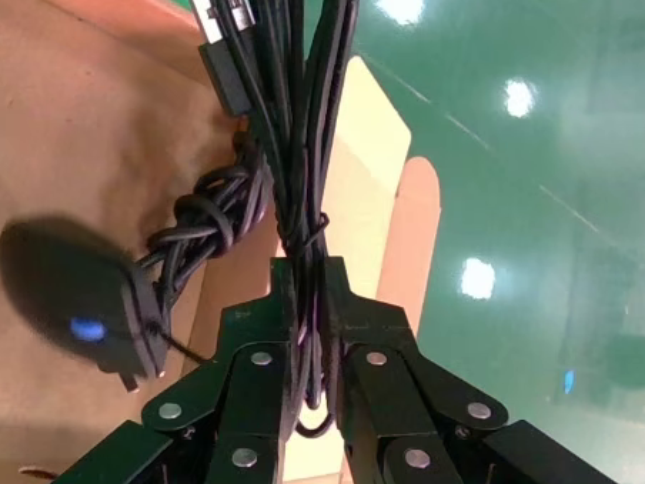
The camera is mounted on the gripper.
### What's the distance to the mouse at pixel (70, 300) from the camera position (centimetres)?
30

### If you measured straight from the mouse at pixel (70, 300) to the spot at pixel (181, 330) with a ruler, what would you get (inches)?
3

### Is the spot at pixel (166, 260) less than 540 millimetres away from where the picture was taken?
yep

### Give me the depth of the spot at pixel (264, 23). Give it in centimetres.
14

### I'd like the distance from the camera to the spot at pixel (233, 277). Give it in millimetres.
361

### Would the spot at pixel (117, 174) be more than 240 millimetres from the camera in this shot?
yep

